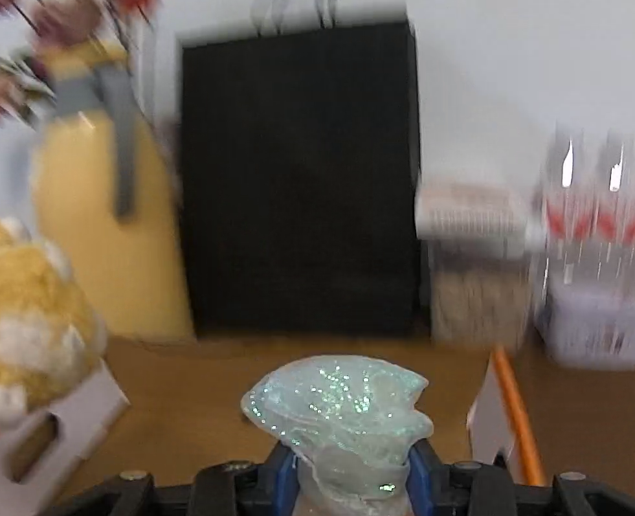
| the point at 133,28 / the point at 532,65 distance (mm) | 408 |
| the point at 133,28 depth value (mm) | 358 |
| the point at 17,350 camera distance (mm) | 120 |
